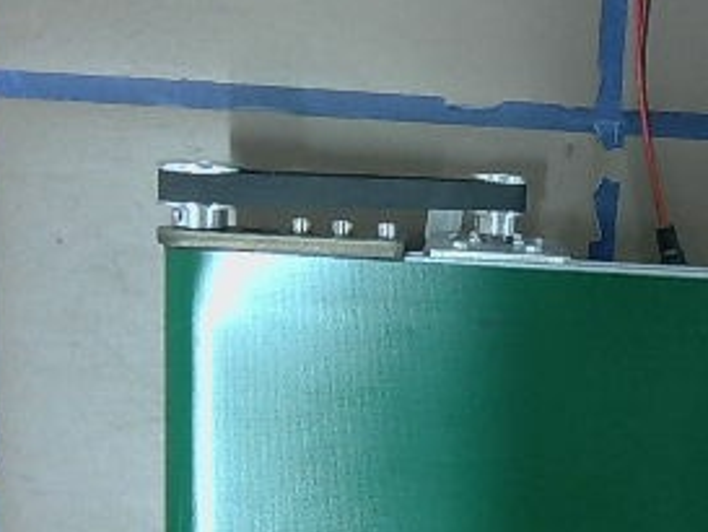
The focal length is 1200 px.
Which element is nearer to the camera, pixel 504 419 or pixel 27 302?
pixel 504 419

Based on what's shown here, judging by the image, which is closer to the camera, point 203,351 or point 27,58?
point 203,351

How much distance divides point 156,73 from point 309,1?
64 millimetres

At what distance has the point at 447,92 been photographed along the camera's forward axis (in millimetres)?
462

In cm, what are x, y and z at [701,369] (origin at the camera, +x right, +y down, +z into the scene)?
(11.6, 3.4, 39.1)

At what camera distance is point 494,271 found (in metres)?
0.393

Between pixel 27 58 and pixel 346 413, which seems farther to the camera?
pixel 27 58

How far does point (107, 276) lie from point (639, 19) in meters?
0.227

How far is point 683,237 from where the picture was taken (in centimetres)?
46.0

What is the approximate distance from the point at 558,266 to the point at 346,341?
0.075m

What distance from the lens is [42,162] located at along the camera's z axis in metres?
0.481

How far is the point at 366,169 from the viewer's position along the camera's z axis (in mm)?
469

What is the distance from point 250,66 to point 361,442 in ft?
0.504

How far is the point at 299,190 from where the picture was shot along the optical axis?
1.367 ft

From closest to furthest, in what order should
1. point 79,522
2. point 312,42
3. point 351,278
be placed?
point 351,278 → point 312,42 → point 79,522

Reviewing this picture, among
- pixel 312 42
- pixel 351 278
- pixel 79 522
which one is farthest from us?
pixel 79 522

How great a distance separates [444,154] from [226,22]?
0.310 ft

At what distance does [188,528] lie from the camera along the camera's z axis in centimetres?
41.5

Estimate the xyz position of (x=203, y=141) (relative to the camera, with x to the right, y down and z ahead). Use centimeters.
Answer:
(-5.6, -4.7, 47.3)

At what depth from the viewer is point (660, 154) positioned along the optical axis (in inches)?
17.97

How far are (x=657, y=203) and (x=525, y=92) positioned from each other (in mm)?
67

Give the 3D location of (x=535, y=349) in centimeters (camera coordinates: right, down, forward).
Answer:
(6.0, 2.7, 39.5)

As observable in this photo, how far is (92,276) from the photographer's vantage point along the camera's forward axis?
1.591ft
